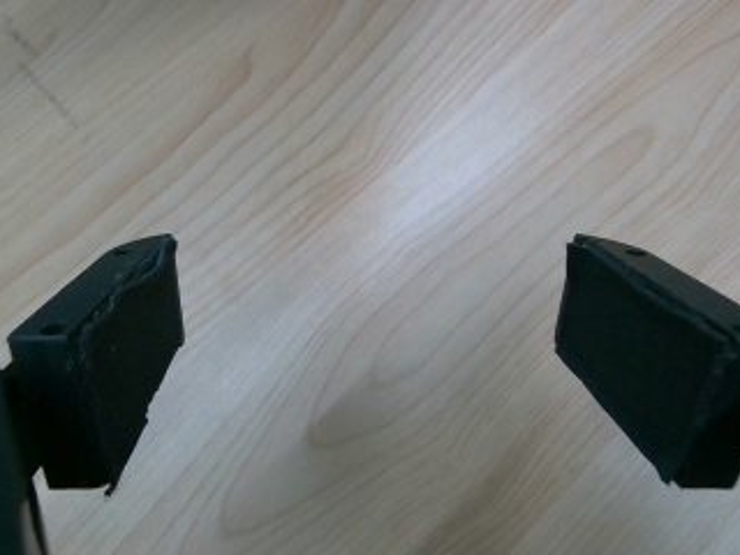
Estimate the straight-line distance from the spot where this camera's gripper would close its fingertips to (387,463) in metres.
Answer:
0.043

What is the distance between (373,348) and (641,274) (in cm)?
6.8

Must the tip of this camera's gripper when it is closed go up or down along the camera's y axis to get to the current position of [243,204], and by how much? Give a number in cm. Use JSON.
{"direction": "up", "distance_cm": 2.6}

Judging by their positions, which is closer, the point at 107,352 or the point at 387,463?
the point at 107,352

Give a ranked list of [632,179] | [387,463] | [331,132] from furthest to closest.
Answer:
[331,132] > [632,179] > [387,463]

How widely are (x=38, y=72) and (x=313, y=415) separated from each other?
0.202m

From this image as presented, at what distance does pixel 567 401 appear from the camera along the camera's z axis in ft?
0.391

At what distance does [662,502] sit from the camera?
0.108 metres

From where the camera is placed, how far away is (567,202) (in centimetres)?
14.1

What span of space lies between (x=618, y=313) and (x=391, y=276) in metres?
0.064

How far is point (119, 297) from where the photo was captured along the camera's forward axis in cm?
7.6

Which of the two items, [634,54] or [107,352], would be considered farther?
[634,54]

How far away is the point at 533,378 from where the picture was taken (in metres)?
0.123

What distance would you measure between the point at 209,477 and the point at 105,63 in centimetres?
17.9

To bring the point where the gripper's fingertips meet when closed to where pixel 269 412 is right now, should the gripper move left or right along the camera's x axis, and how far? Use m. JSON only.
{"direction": "left", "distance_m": 0.028}

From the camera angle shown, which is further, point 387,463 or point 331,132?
point 331,132

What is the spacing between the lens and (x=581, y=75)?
0.158 m

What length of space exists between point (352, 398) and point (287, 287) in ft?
0.124

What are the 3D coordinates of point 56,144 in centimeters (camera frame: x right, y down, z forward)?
(-12.5, -5.3, 19.0)

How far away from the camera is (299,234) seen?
151 millimetres

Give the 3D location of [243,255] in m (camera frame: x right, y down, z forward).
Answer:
(-0.039, -0.007, 0.152)

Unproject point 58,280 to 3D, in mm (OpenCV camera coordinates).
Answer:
(-105, 1, 161)

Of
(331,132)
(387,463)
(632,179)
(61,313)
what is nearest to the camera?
(61,313)

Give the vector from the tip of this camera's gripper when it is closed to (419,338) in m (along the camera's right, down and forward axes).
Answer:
(0.011, 0.014, 0.020)

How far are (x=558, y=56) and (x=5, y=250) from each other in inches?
7.87

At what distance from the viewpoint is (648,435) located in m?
0.081

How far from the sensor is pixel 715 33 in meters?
0.156
